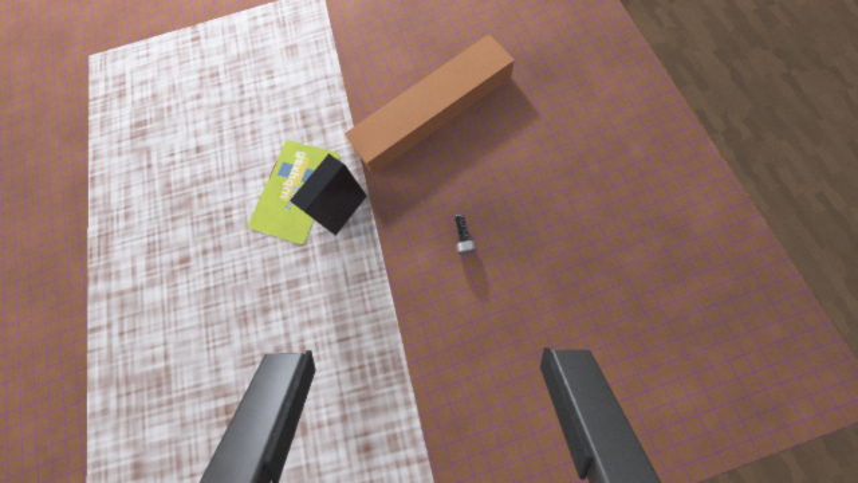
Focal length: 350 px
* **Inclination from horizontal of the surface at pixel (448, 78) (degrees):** 0°
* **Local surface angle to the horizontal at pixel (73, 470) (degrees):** 0°
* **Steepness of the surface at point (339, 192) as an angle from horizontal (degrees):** 90°
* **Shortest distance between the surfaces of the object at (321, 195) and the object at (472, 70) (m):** 0.02 m
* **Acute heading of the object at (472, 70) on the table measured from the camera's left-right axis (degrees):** 36°
